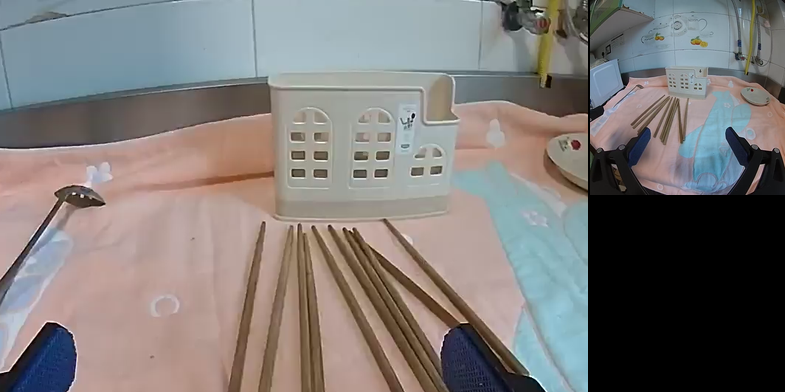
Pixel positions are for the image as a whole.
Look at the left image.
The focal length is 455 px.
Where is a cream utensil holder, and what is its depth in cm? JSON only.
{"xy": [362, 148], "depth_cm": 42.7}
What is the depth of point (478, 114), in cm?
58.8
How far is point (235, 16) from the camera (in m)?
0.524
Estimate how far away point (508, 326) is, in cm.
30.7
